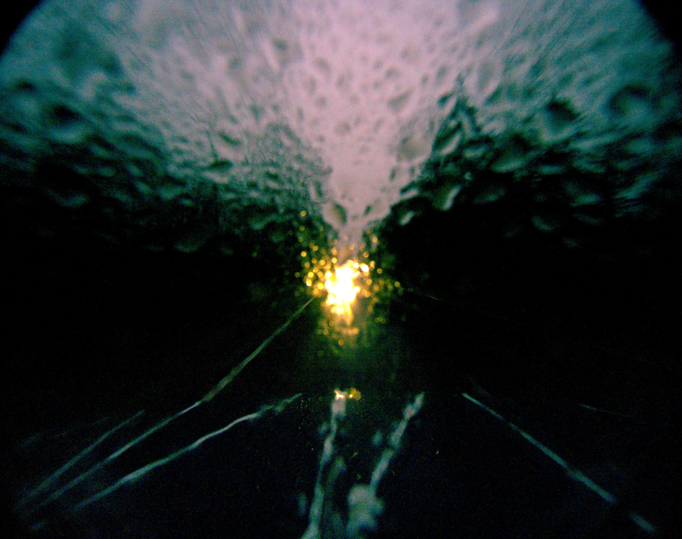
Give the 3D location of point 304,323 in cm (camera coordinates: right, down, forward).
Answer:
(-118, 161, 752)

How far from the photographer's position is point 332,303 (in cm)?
1215

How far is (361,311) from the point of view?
9.45m

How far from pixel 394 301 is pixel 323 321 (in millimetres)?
5498

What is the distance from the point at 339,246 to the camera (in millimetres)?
76164

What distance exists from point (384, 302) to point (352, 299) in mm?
2220

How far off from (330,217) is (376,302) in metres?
31.7

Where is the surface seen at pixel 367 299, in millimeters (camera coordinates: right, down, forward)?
(1372, 1504, 13107)

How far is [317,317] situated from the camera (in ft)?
28.0

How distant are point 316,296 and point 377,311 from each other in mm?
6687

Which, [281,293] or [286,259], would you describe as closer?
[281,293]

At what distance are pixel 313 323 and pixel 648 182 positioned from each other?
1948 centimetres

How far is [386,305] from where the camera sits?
10.7 meters

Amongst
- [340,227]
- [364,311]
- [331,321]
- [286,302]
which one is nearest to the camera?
[331,321]

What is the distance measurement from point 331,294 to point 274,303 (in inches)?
182

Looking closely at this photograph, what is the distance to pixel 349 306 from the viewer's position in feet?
35.3

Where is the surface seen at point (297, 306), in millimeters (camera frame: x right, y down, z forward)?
(-2150, 1639, 11444)

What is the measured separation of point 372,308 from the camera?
33.4 feet

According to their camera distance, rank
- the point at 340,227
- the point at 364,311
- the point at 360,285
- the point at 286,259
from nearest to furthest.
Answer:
the point at 364,311
the point at 360,285
the point at 286,259
the point at 340,227

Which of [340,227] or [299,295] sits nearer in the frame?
[299,295]

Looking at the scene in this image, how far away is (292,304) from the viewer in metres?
12.2

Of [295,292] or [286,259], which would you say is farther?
[286,259]

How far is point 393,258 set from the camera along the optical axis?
205 ft
